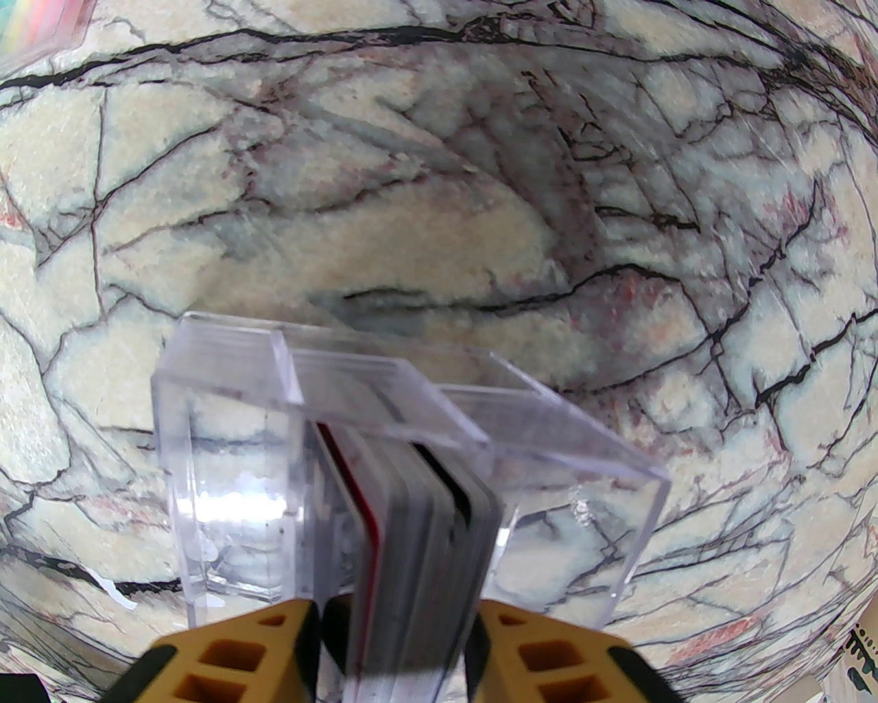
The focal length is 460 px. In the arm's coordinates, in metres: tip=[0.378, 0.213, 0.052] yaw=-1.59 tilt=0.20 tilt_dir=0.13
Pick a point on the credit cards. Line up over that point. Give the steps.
Credit cards: at (418, 522)
Spot straight below the gripper: (406, 583)
Gap right in the image ~ 0.002 m
Gap up in the image ~ 0.033 m
Image right, in the arm's axes = (cos(yaw), sin(yaw)) = (cos(-1.59), sin(-1.59)) = (-0.019, -1.000)
Image up, in the arm's axes = (-sin(yaw), cos(yaw)) = (1.000, -0.019)
Move = gap right * image right + gap up * image up = 0.002 * (-0.019, -1.000) + 0.033 * (1.000, -0.019) = (0.033, -0.003) m
Target = tip + move = (0.378, 0.213) + (0.033, -0.003) = (0.411, 0.210) m
Length of the move = sqrt(0.033**2 + (-0.003)**2) = 0.033 m
Lined up to begin with (within 0.02 m)? 0.033 >= 0.02, so no
